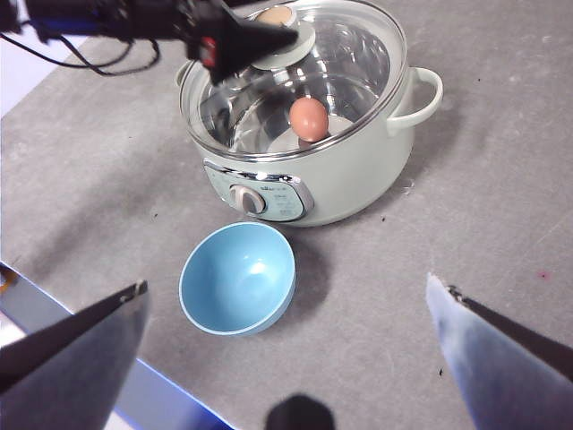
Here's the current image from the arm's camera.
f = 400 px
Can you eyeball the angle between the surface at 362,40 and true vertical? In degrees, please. 20
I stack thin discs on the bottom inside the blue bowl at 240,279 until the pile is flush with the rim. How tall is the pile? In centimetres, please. 5
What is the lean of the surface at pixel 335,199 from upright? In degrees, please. 1
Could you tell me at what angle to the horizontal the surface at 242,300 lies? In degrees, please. 6
